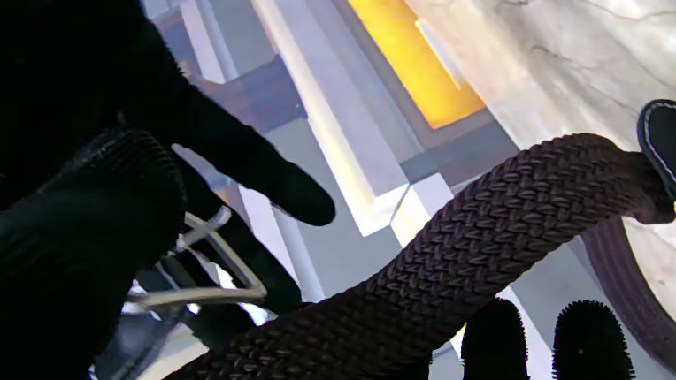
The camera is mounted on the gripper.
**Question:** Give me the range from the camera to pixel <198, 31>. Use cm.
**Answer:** ~70.0 centimetres

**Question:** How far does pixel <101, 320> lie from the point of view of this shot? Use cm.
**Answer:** ~6.6 centimetres

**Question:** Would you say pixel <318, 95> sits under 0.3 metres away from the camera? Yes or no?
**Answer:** no

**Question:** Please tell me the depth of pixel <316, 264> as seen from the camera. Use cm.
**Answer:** ~47.1 centimetres

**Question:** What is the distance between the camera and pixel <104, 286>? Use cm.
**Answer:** ~6.6 centimetres

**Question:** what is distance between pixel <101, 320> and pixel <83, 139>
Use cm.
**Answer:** ~11.1 centimetres

